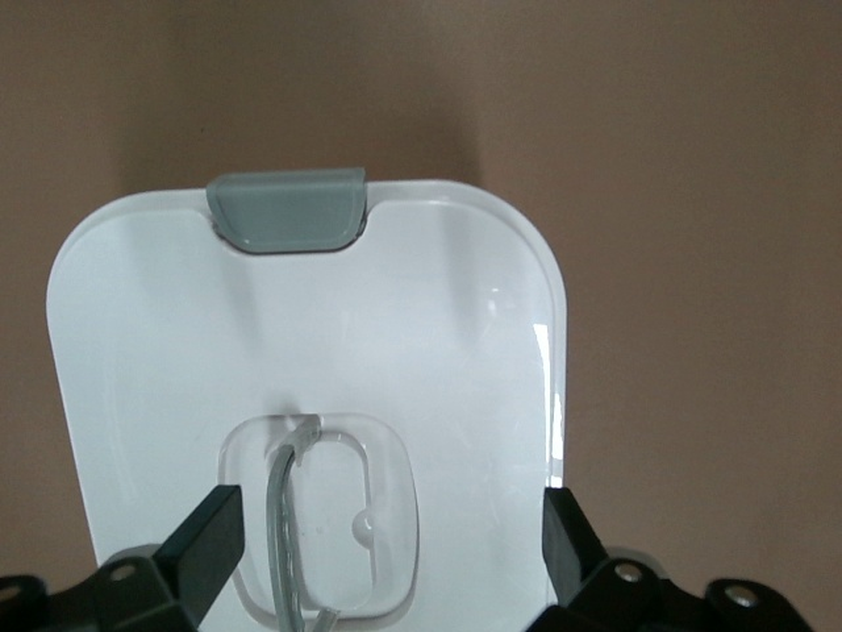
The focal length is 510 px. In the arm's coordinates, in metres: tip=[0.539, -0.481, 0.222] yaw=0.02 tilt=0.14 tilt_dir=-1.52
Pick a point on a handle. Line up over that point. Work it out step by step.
Handle: pixel (280, 524)
Where the gripper would land: (401, 420)
Error right in the picture ≈ -0.059 m
Error up in the picture ≈ -0.049 m
Picture right, in the arm's axes = (cos(yaw), sin(yaw)) = (cos(0.02), sin(0.02)) = (1.000, 0.020)
Picture up, in the arm's axes = (-sin(yaw), cos(yaw)) = (-0.020, 1.000)
Move = error right · picture right + error up · picture up = -0.059 · (1.000, 0.020) + (-0.049) · (-0.020, 1.000) = (-0.058, -0.050) m
New position = tip + move = (0.539, -0.481) + (-0.058, -0.050) = (0.481, -0.531) m
Length of the move = √((-0.058)² + (-0.050)²) = 0.077 m
Lined up already (within 0.02 m)? 0.077 ≥ 0.02, so no
